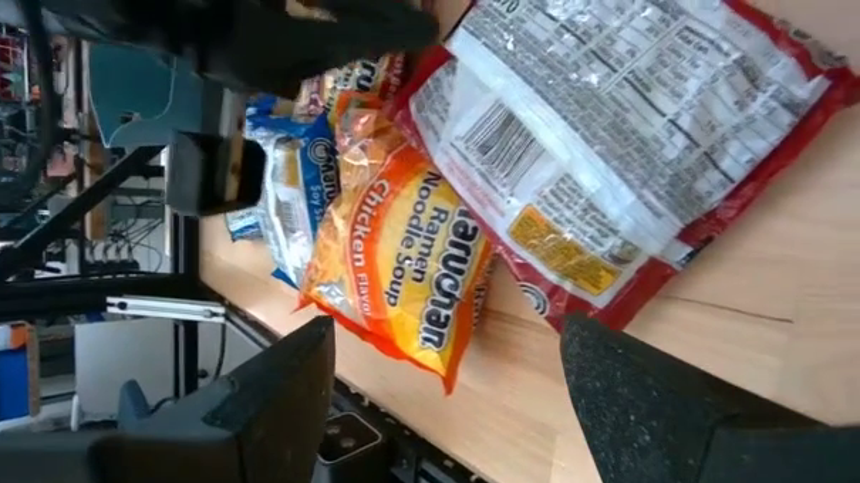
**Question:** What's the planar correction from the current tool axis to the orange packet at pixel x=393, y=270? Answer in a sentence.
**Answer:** It's 1.7 cm left and 2.9 cm down in the gripper's frame.

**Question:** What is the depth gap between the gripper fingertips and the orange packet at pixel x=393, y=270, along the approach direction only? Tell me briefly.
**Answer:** Still 11.2 cm.

